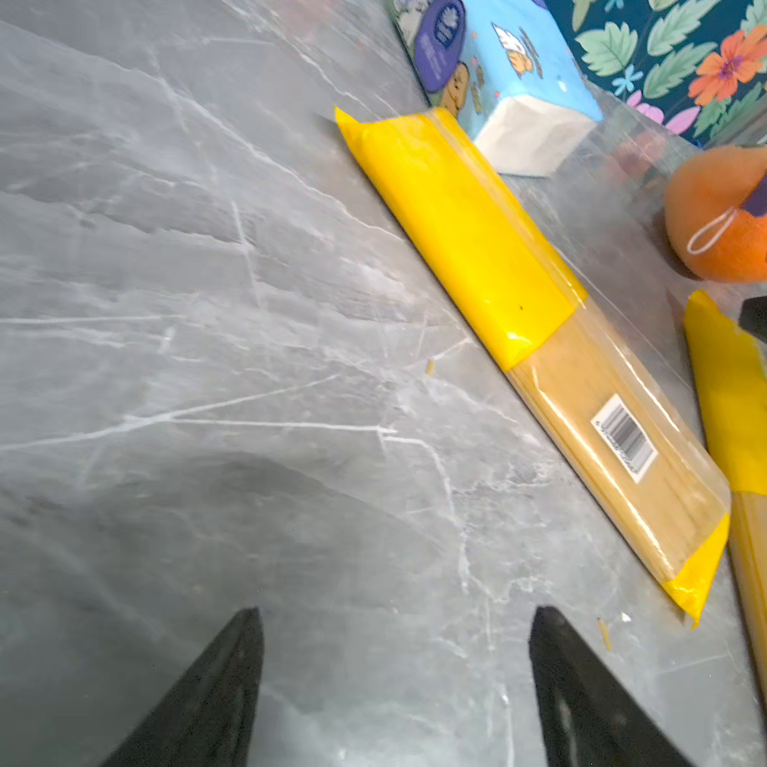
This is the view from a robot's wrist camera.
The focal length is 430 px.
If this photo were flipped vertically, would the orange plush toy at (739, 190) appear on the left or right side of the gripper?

right

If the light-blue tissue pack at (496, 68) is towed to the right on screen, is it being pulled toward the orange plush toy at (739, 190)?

yes

